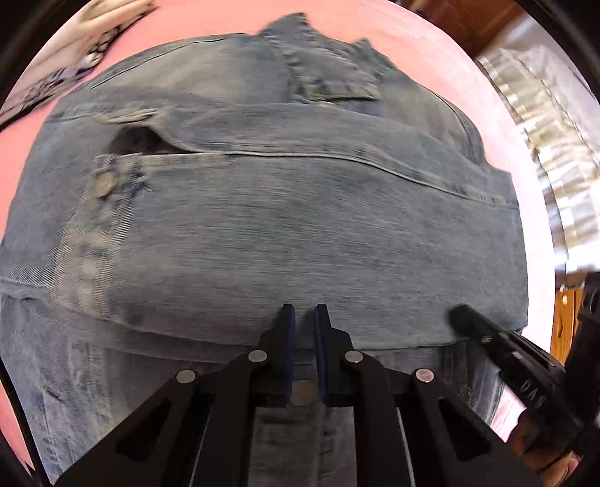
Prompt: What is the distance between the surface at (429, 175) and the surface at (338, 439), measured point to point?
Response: 21.7 cm

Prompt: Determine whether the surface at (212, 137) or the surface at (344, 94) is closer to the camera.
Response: the surface at (212, 137)

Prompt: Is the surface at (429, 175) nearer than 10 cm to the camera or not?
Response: no

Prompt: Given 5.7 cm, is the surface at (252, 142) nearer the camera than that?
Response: no

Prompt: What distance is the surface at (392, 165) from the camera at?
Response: 16.8 cm

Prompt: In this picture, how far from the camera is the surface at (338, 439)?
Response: 11.5 cm

